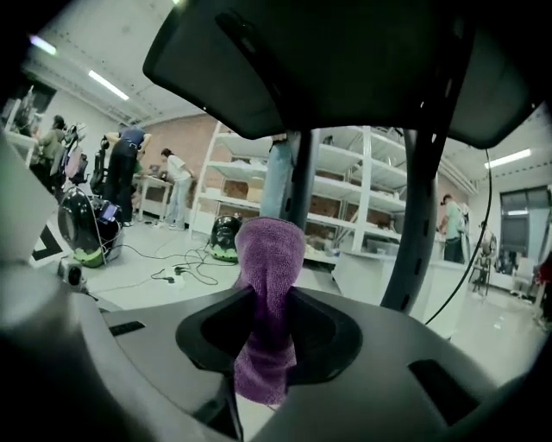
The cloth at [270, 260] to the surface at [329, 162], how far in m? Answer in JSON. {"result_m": 1.99}
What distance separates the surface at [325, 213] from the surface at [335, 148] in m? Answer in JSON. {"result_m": 0.98}
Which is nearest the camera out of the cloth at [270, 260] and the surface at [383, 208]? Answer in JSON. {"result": "cloth at [270, 260]"}
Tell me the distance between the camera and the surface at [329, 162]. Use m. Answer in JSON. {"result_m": 1.70}
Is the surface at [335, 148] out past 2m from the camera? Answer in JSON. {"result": false}
